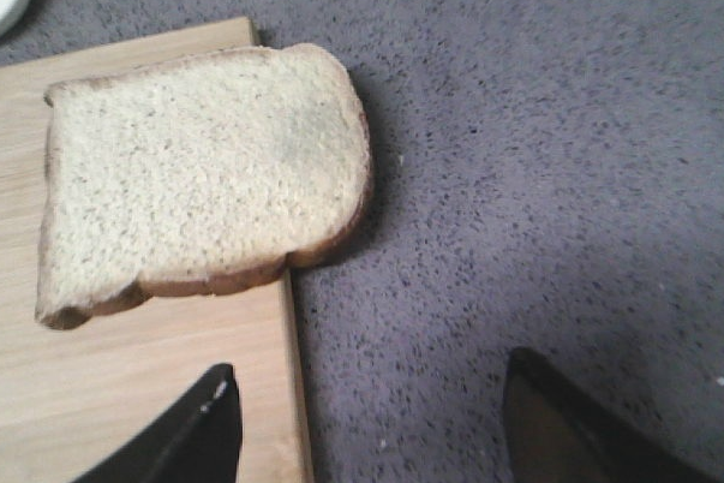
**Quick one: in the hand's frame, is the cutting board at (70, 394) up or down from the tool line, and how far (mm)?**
69 mm down

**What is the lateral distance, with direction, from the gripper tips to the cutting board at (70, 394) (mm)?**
120 mm left

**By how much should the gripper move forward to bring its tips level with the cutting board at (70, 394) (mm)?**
around 100 mm

